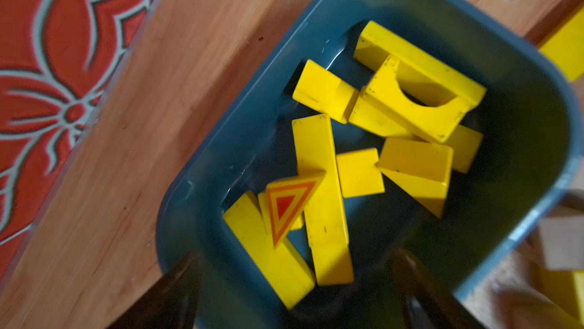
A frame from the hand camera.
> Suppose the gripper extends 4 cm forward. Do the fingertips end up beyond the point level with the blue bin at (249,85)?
No
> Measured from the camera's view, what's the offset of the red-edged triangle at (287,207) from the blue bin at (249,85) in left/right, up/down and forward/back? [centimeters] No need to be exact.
right: 3, then down: 7, then back: 0
